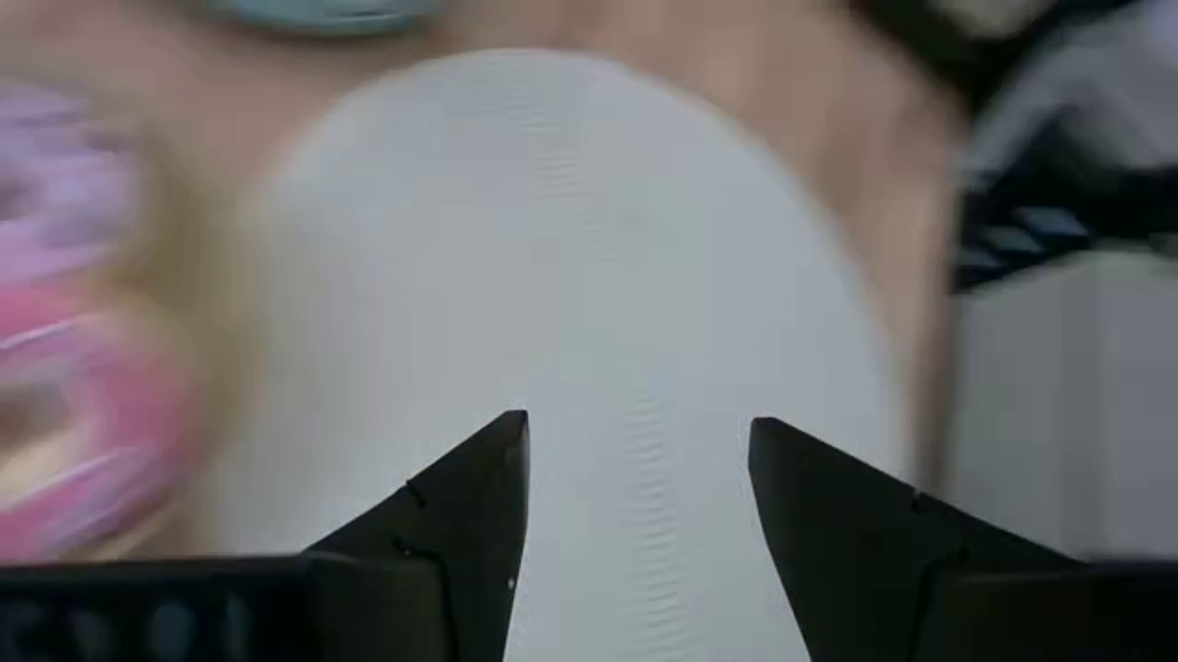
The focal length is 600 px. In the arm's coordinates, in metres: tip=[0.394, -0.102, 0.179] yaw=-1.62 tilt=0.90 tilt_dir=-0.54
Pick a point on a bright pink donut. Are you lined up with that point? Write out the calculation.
Bright pink donut: at (70, 348)
Spot straight below the gripper: (408, 534)
Error right in the picture ≈ -0.116 m
Error up in the picture ≈ 0.042 m
Picture right, in the arm's axes = (cos(yaw), sin(yaw)) = (cos(-1.62), sin(-1.62)) = (-0.049, -0.999)
Picture up, in the arm's axes = (-sin(yaw), cos(yaw)) = (0.999, -0.049)
Move = error right · picture right + error up · picture up = -0.116 · (-0.049, -0.999) + 0.042 · (0.999, -0.049) = (0.048, 0.114) m
Target = tip + move = (0.394, -0.102) + (0.048, 0.114) = (0.442, 0.012) m
Distance to move = √(0.048² + 0.114²) = 0.124 m
Lined up (within 0.02 m)? 0.124 ≥ 0.02, so no
